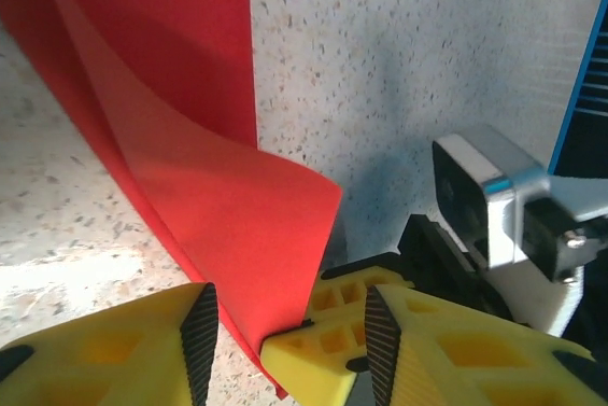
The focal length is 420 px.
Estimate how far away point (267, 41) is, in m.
0.151
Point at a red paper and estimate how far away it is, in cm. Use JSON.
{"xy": [130, 22], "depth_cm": 11.3}
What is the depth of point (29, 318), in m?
0.116
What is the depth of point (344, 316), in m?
0.170
